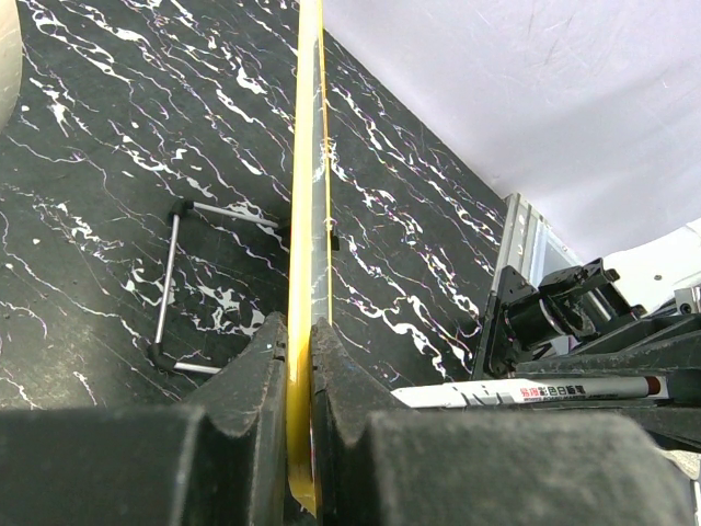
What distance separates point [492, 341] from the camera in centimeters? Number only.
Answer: 59.7
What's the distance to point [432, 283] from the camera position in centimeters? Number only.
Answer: 59.0
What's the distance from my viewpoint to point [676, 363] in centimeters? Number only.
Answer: 18.9
